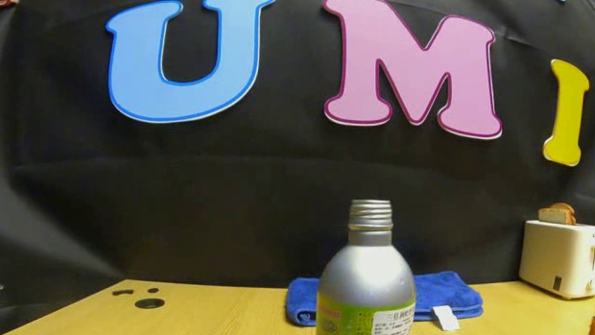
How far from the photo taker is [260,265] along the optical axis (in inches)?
19.83

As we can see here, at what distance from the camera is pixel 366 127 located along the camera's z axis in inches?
19.27

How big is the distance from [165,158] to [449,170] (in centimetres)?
48.9

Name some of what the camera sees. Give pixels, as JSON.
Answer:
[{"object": "silver water bottle", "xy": [365, 321]}]

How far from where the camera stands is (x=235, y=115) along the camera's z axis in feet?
1.561

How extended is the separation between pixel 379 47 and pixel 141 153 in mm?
445

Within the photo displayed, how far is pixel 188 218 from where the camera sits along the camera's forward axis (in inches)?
19.35

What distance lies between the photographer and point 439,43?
1.602ft

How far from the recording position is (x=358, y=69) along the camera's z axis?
1.570ft

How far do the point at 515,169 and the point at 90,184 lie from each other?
0.823m

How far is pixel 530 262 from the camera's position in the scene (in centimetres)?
51.1

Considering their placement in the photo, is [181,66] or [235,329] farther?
[181,66]

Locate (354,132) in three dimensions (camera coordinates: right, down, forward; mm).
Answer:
(91, -66, 490)

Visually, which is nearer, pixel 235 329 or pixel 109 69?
pixel 235 329

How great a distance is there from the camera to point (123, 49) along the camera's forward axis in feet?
1.515

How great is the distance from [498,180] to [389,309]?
0.517 meters

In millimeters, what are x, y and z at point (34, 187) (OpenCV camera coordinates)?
(-532, 3, 459)

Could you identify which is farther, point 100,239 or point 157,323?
point 100,239
